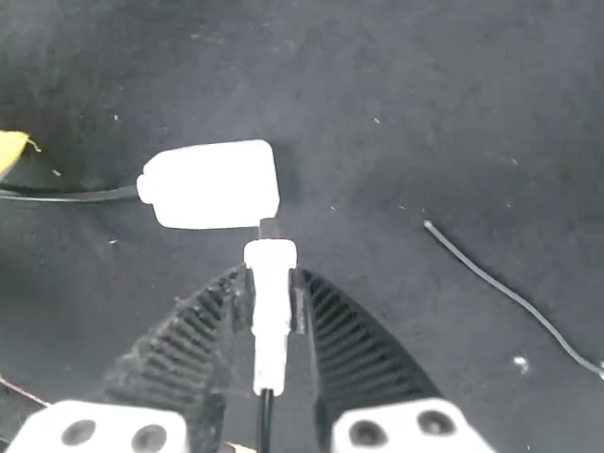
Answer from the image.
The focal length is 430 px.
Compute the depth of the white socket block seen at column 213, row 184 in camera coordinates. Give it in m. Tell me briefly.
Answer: Its depth is about 0.170 m.
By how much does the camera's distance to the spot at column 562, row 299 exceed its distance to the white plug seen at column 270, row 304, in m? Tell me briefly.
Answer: About 0.084 m further away.
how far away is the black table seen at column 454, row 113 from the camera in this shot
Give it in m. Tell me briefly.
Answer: Around 0.167 m.
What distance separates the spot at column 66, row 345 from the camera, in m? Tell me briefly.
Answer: 0.233 m.
